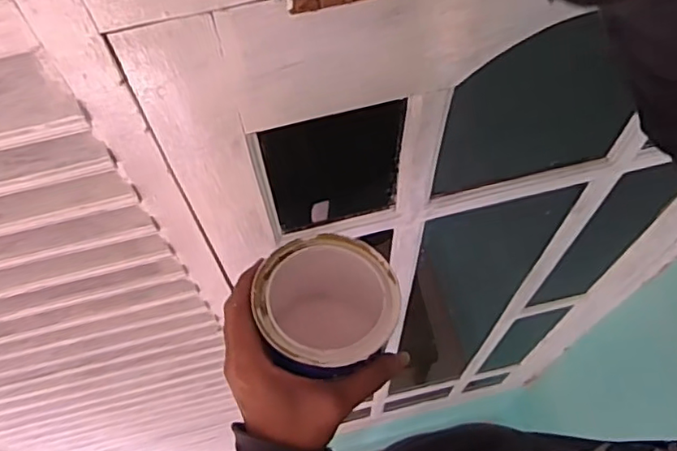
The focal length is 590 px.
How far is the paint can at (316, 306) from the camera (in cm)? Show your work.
Opposite edges: (251, 306), (401, 306)
Actual span: about 11.2 cm
Apparent span = 401 - 251 = 150 px
Depth = focal length * actual span / apparent span = 590 * 11.2 / 150 = 44.1 cm
